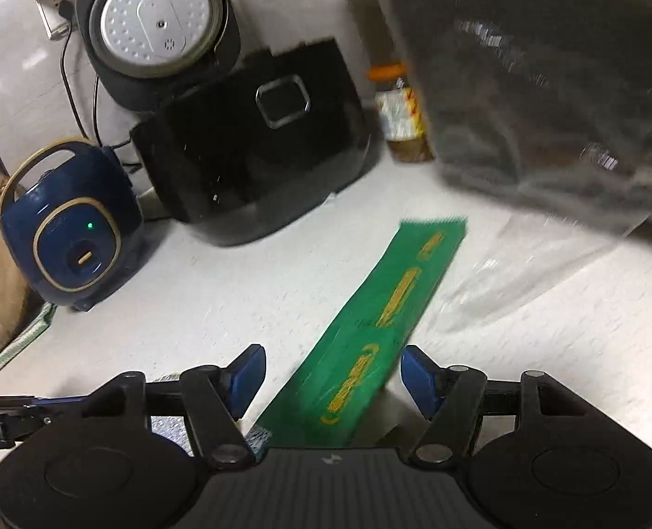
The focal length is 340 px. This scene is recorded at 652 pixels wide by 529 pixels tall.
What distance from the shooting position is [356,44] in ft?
1.394

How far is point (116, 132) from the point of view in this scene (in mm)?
522

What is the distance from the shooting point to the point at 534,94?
166 millimetres

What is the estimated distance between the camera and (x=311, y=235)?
0.333 metres

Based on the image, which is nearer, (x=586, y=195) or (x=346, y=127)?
(x=586, y=195)

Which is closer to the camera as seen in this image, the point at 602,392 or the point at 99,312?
the point at 602,392

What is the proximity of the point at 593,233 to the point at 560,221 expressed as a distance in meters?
0.029

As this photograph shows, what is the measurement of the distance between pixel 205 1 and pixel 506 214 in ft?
1.915

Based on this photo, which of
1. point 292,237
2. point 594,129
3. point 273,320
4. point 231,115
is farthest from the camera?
point 292,237

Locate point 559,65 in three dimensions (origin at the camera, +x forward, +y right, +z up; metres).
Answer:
(0.138, 0.132, 0.112)

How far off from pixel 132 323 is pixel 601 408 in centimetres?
39.6

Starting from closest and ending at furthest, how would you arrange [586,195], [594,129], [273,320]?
[594,129] < [586,195] < [273,320]

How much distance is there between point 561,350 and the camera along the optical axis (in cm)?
14.3

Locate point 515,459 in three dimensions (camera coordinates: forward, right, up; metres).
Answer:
(0.048, 0.034, -0.035)

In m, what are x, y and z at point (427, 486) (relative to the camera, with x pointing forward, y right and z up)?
(0.047, 0.017, -0.037)

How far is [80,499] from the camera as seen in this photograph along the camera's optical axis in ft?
0.115

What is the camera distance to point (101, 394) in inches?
2.83

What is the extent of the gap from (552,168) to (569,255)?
0.060 m

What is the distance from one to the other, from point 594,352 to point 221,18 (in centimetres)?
66.9

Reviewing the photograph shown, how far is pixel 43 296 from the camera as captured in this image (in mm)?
369

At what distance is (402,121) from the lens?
0.355 metres

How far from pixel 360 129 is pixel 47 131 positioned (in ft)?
1.844
